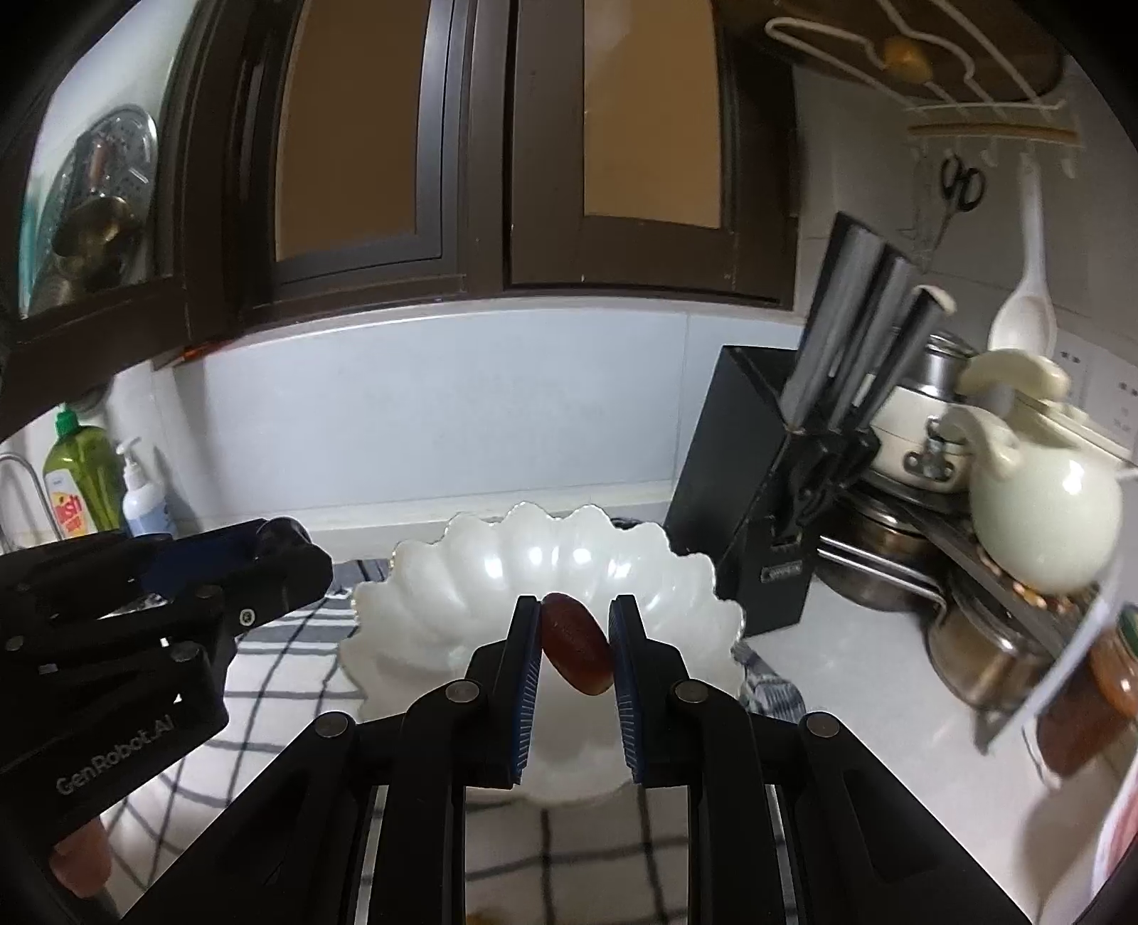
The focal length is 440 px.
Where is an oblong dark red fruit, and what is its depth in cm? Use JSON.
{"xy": [575, 644], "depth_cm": 11.7}
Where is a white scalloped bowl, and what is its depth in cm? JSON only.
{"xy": [448, 595], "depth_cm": 36.7}
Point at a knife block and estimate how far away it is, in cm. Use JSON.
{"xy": [732, 496], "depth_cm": 31.8}
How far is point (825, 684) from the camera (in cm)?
29.6
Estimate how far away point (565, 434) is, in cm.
43.9
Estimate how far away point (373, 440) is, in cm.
40.0
